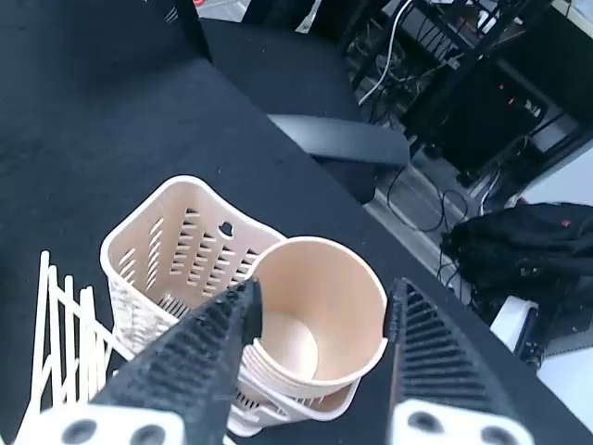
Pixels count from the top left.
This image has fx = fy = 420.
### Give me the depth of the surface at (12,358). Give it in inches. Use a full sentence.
The distance from the camera to the surface at (12,358) is 11.6 in.

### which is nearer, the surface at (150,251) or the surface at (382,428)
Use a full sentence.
Comparing how far the surface at (150,251) and the surface at (382,428) are from the camera, the nearer is the surface at (150,251).

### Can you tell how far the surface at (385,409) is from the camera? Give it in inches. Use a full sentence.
Along the camera's viewing axis, the surface at (385,409) is 14.8 in out.

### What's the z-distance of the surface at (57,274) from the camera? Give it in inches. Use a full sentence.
The surface at (57,274) sits 13.2 in from the camera.

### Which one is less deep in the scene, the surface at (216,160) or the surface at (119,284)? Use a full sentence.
Comparing the surface at (216,160) with the surface at (119,284), the nearer to the camera is the surface at (119,284).

